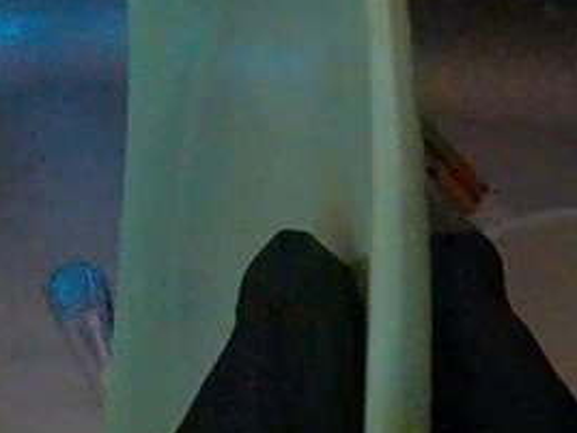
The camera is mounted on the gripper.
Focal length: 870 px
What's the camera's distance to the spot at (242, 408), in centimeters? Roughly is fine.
Roughly 7cm.

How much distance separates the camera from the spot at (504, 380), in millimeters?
Roughly 66mm.

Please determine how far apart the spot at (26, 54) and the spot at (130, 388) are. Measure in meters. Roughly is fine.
Roughly 0.20m.

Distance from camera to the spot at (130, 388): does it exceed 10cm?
Yes.

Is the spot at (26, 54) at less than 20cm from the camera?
No.

